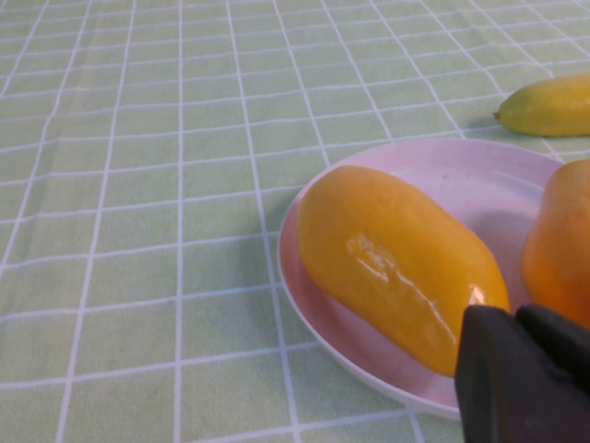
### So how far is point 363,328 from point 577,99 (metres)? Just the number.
0.216

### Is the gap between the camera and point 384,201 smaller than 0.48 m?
yes

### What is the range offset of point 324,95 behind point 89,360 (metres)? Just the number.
0.171

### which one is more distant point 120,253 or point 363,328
point 120,253

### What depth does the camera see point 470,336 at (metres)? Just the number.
0.107

